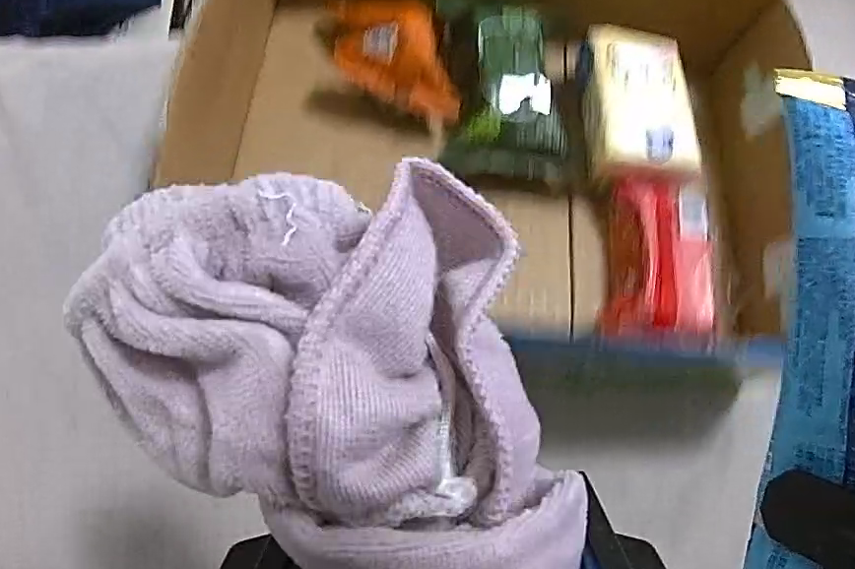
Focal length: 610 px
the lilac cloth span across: 51 millimetres
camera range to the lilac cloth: 74 millimetres
